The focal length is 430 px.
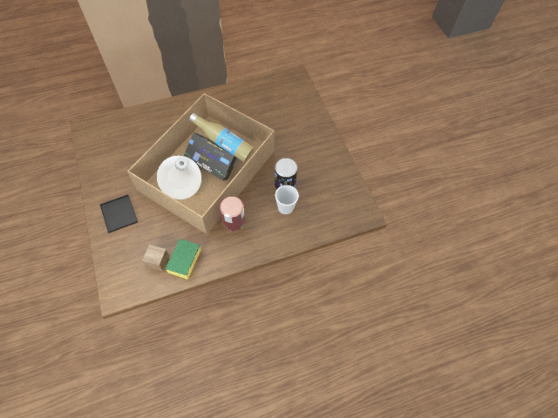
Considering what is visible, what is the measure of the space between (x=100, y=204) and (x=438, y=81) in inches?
85.10

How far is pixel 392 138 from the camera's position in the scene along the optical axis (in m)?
2.439

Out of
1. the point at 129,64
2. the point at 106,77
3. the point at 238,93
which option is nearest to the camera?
the point at 238,93

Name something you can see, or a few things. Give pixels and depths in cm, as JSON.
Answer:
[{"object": "tray", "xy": [118, 213], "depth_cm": 141.5}, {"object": "cup", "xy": [286, 198], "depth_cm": 144.0}, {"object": "sponge", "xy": [183, 259], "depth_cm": 131.0}, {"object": "box", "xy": [210, 157], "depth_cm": 145.8}]

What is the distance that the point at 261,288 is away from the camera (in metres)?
2.001

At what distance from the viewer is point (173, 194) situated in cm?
144.6

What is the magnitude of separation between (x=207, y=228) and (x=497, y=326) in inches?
56.51

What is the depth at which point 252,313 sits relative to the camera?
1.946m

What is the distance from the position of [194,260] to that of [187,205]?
0.678 ft

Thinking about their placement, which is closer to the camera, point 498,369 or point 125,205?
point 125,205

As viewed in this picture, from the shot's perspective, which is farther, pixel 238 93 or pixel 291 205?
pixel 238 93

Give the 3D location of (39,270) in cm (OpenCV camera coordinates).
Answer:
(-113.1, 29.1, 201.4)

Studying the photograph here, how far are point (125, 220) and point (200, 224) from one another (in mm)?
263

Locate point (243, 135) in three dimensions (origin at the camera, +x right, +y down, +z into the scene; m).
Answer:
(-0.131, -0.273, 1.581)

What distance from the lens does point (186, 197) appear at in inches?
56.98

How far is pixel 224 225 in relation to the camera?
1.392 metres

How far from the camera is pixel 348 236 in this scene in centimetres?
140.2

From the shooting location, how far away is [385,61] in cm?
272.8
